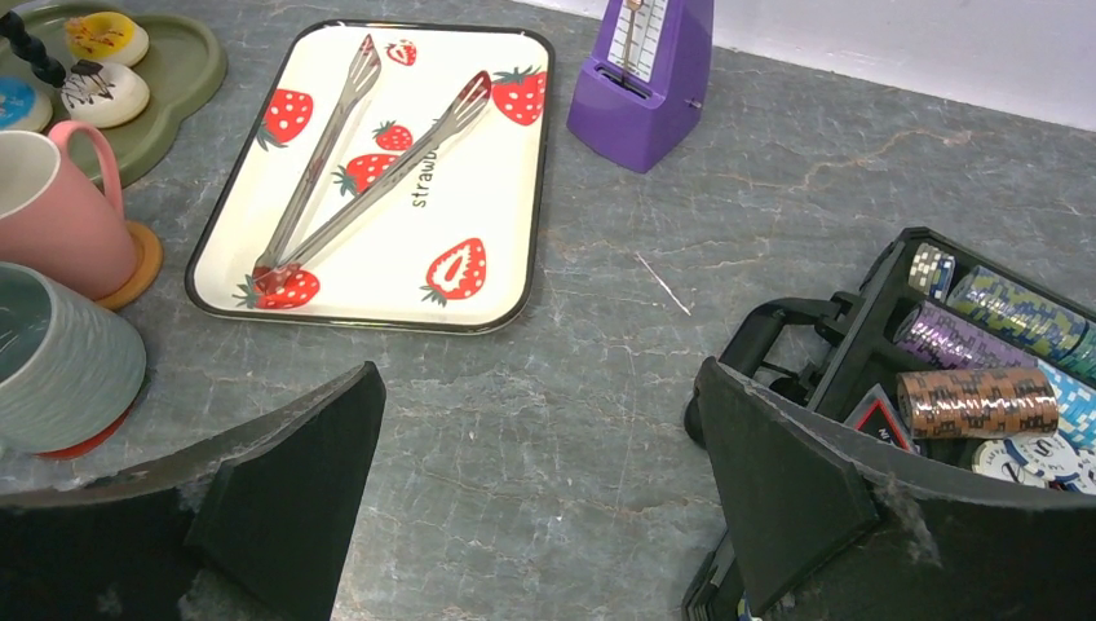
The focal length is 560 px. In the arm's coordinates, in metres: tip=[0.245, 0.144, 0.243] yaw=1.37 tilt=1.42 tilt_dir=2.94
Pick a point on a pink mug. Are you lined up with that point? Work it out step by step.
Pink mug: pixel (52, 208)
Going straight down, the gripper lands at: (540, 529)
Error right in the image ≈ -0.309 m
Error up in the image ≈ 0.174 m
Image right, in the arm's axes = (cos(yaw), sin(yaw)) = (cos(1.37), sin(1.37)) = (0.199, 0.980)
Image up, in the arm's axes = (-sin(yaw), cos(yaw)) = (-0.980, 0.199)
Move = error right * image right + error up * image up = -0.309 * (0.199, 0.980) + 0.174 * (-0.980, 0.199) = (-0.232, -0.268) m
Target = tip + move = (0.245, 0.144) + (-0.232, -0.268) = (0.013, -0.124) m
Distance to move = sqrt((-0.232)^2 + (-0.268)^2) = 0.354 m
Lined up (within 0.02 m)? 0.354 >= 0.02, so no
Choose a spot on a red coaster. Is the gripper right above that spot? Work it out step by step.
Red coaster: pixel (80, 448)
Going straight down, the gripper lands at: (540, 529)
Error right in the image ≈ -0.306 m
Error up in the image ≈ 0.049 m
Image right, in the arm's axes = (cos(yaw), sin(yaw)) = (cos(1.37), sin(1.37)) = (0.199, 0.980)
Image up, in the arm's axes = (-sin(yaw), cos(yaw)) = (-0.980, 0.199)
Move = error right * image right + error up * image up = -0.306 * (0.199, 0.980) + 0.049 * (-0.980, 0.199) = (-0.109, -0.290) m
Target = tip + move = (0.245, 0.144) + (-0.109, -0.290) = (0.136, -0.146) m
Distance to move = sqrt((-0.109)^2 + (-0.290)^2) = 0.310 m
Lined up (within 0.02 m)? 0.310 >= 0.02, so no
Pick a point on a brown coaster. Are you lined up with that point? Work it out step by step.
Brown coaster: pixel (140, 265)
Going straight down, the gripper lands at: (540, 529)
Error right in the image ≈ -0.315 m
Error up in the image ≈ 0.192 m
Image right, in the arm's axes = (cos(yaw), sin(yaw)) = (cos(1.37), sin(1.37)) = (0.199, 0.980)
Image up, in the arm's axes = (-sin(yaw), cos(yaw)) = (-0.980, 0.199)
Move = error right * image right + error up * image up = -0.315 * (0.199, 0.980) + 0.192 * (-0.980, 0.199) = (-0.251, -0.270) m
Target = tip + move = (0.245, 0.144) + (-0.251, -0.270) = (-0.006, -0.126) m
Distance to move = sqrt((-0.251)^2 + (-0.270)^2) = 0.369 m
Lined up (within 0.02 m)? 0.369 >= 0.02, so no
